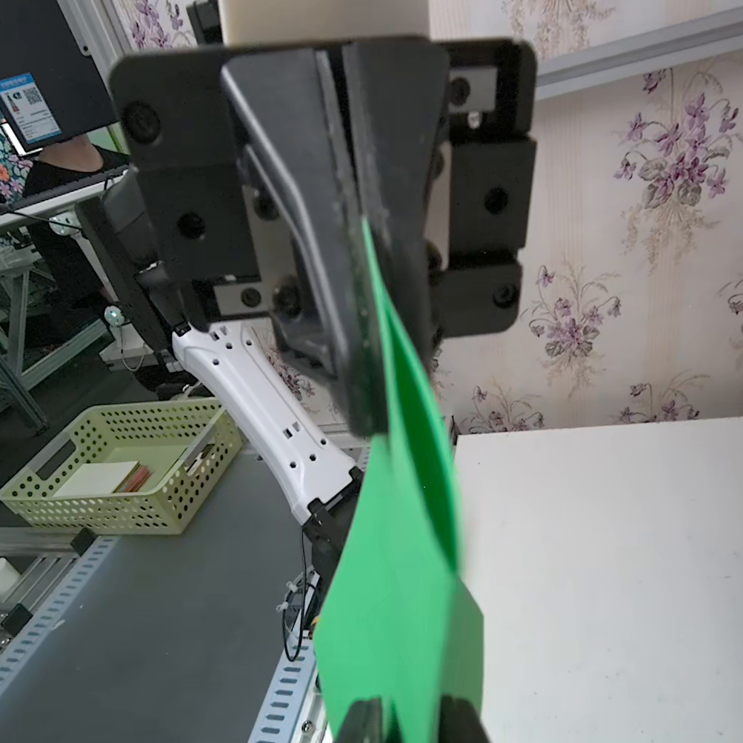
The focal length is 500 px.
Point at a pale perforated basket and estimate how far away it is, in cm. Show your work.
Position in the image: (166, 424)
Opposite edges: (25, 466), (227, 466)
Size in the image = 227 - 25 = 202 px
Real size ≈ 31.4 cm
Distance from the camera = focal length × real size / size in the image = 500 × 31.4 / 202 = 77.7 cm
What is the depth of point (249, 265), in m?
0.133
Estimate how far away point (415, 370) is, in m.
0.068
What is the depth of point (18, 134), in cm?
66.5
